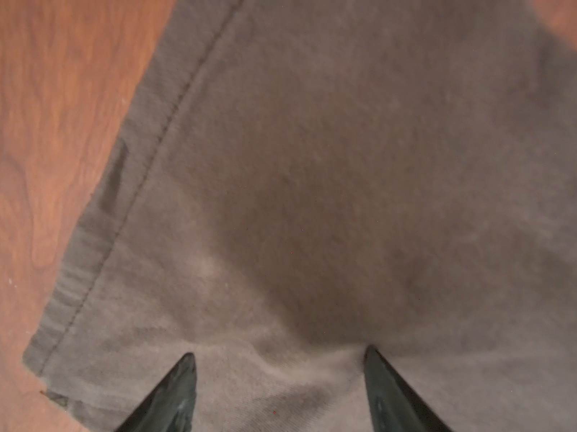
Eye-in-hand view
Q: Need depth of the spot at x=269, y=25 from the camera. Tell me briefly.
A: Seen from the camera, the spot at x=269, y=25 lies at a depth of 3.0 in.
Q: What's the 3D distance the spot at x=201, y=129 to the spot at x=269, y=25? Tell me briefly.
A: The Euclidean distance from the spot at x=201, y=129 to the spot at x=269, y=25 measures 1.5 in.
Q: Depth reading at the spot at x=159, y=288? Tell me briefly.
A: Along the camera's viewing axis, the spot at x=159, y=288 is 4.3 in out.
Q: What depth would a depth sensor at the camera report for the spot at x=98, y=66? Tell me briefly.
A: The distance between the lens and the spot at x=98, y=66 is 3.4 in.
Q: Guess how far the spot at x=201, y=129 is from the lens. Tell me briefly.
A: From the viewpoint of this photo, the spot at x=201, y=129 is 3.4 in away.
